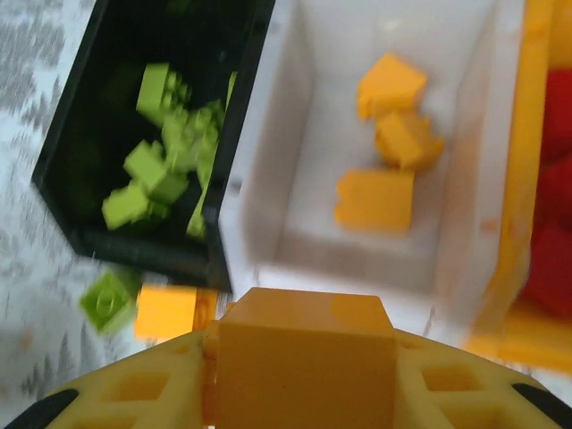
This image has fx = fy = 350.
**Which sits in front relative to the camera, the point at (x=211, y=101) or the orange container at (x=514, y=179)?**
orange container at (x=514, y=179)

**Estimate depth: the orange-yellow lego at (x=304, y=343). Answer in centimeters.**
7

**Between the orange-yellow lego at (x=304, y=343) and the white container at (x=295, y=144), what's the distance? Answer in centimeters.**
18

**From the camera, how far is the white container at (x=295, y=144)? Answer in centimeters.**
23

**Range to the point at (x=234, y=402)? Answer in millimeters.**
68

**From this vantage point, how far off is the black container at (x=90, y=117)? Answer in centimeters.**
22

